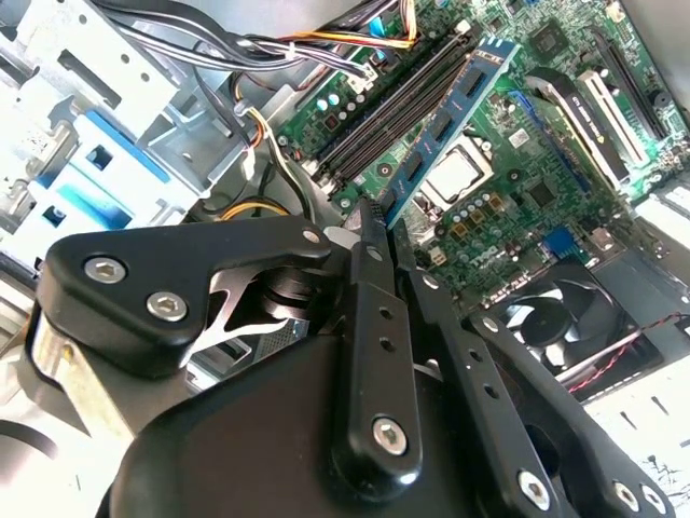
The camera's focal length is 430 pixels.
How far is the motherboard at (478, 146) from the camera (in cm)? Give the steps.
Real span ≈ 26.2 cm
Edges: (327, 191), (667, 90)
Apparent span = sqrt((667 - 327)^2 + (191 - 90)^2) = 355 px
Depth = focal length * real span / apparent span = 430 * 26.2 / 355 = 31.7 cm
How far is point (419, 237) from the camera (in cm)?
37.6
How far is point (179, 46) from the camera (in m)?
0.226
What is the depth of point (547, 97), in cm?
26.9
